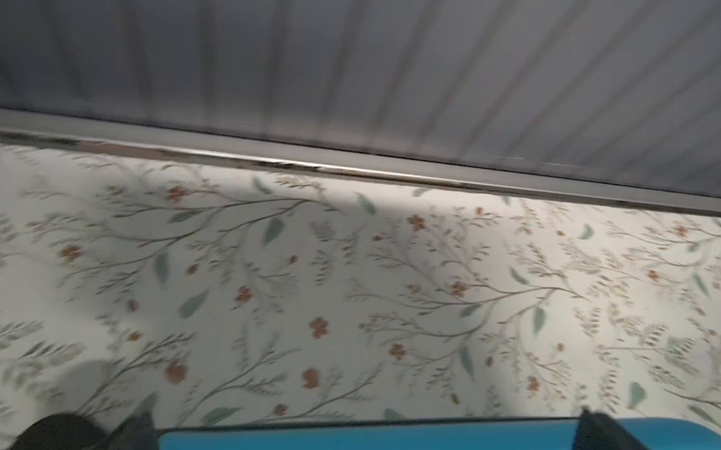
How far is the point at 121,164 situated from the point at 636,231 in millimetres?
579

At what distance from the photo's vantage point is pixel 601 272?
50.0 cm

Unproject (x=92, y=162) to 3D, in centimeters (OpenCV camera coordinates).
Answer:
(-24.3, -5.4, 39.3)

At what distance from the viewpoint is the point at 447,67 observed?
1.267 feet

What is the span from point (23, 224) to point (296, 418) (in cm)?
26.8

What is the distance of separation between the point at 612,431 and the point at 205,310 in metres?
0.338

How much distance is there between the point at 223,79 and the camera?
39.1 cm

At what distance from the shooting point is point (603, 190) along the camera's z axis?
0.562 metres

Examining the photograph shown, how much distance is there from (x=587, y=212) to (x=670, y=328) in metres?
0.146

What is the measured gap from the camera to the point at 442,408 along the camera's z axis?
0.394 metres

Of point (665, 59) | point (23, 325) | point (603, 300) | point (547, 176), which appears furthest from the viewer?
point (547, 176)

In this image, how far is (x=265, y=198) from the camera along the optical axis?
1.393 ft

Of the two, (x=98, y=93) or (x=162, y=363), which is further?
(x=98, y=93)

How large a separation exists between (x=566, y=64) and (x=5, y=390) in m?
0.508

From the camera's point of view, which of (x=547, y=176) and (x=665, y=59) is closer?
(x=665, y=59)

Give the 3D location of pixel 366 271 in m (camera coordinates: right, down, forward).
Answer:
(0.006, 0.040, 0.424)

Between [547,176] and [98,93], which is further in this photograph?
[547,176]

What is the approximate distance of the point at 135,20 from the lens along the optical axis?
0.330m

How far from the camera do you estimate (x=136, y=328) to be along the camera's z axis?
1.161ft

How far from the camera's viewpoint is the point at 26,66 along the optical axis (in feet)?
1.207

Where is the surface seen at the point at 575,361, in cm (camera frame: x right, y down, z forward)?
(21.6, 12.7, 44.6)

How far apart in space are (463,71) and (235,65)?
0.206 meters

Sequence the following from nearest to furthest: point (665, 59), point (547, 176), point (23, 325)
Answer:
point (23, 325) → point (665, 59) → point (547, 176)
